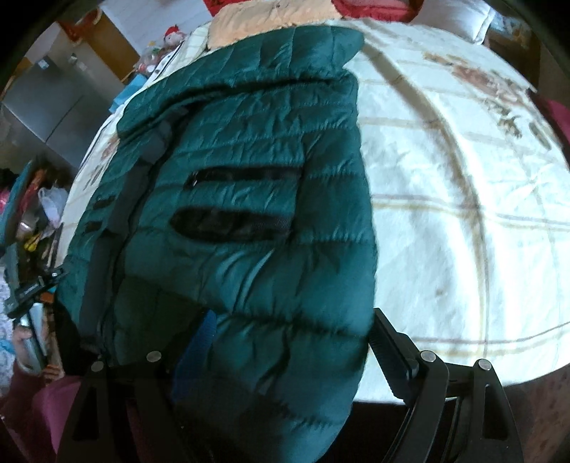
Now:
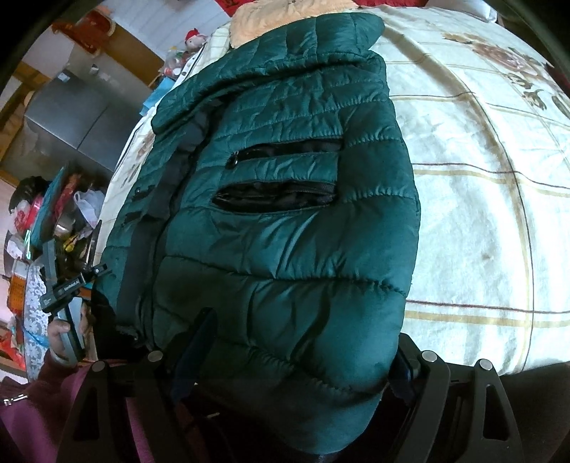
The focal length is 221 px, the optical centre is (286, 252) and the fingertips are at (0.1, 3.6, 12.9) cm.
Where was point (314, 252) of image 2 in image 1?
[271, 296]
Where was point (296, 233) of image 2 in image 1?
[252, 272]
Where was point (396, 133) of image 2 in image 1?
[359, 168]
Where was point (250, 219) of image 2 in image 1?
[206, 250]
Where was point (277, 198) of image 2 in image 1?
[233, 230]
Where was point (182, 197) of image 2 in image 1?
[141, 215]
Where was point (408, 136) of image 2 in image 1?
[372, 165]
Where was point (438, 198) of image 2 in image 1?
[395, 234]
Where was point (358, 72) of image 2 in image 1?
[328, 93]
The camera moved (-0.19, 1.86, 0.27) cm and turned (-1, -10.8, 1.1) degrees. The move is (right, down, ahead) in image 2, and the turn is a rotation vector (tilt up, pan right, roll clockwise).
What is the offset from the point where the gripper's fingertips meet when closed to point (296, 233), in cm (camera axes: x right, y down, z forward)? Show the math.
Same point in image 1: (252, 272)
Lens distortion: small
With the camera's turn undone = (252, 272) rotated by (1, 10.8, -1.1) degrees = (294, 268)
Shift in y = 268 - 233 = 35 px
Pixels from centre = 268 - 252 = 16 px
Depth = (focal length * move down - pixels from centre * move ahead) / shift = (221 * 1.86 - 16 * 0.27) / 35 = (411.06 - 4.32) / 35 = 406.74 / 35 = 11.6 cm
Right of the camera = (x - centre x) * depth / focal length = (296 - 286) * 11.6 / 221 = 0.5 cm
Down from the camera = (y - centre y) * depth / focal length = (233 - 252) * 11.6 / 221 = -1.0 cm
Offset = (right, down, depth) - fingertips = (0.5, -1.0, 11.6) - (0.1, 3.6, 12.9) = (0.4, -4.6, -1.3) cm
Between the fingers? no
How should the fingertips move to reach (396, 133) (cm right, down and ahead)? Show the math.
Same point in image 1: (359, 168)
Lens distortion: too large to triangulate
Depth by eye: about 11.4 cm
Right of the camera: about 7.0 cm
Down from the camera: about -7.6 cm
Offset = (right, down, depth) - fingertips = (7.0, -7.6, 11.4) - (0.1, 3.6, 12.9) = (6.9, -11.2, -1.5) cm
Between the fingers? no
